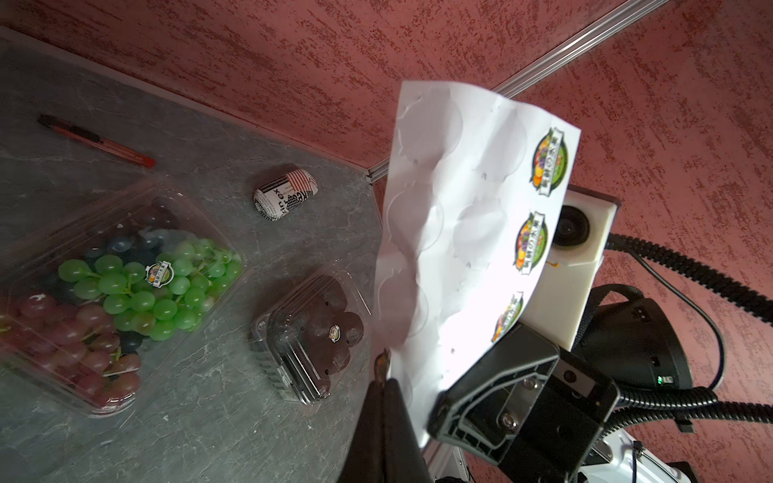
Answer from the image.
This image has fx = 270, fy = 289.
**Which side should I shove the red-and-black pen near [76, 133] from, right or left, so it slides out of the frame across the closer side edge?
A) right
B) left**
A)

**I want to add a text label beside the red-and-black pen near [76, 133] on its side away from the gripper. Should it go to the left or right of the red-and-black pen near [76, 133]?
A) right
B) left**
B)

